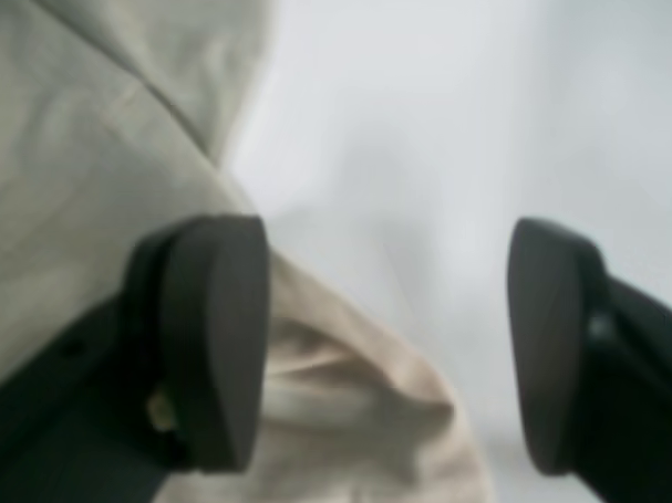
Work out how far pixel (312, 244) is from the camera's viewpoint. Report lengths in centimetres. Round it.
Pixel (312, 244) lies at roughly 18 centimetres from the camera.
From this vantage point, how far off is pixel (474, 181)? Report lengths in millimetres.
The estimated depth of pixel (474, 181) from the camera is 172 millimetres.
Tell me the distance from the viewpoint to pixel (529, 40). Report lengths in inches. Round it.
In camera coordinates, pixel (529, 40) has a depth of 7 inches.
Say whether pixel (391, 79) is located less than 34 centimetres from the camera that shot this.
yep
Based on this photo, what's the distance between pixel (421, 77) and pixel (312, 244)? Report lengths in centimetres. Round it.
The straight-line distance between pixel (421, 77) and pixel (312, 244) is 6 centimetres.
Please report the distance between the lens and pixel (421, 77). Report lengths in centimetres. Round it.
The range from the camera to pixel (421, 77) is 18 centimetres.
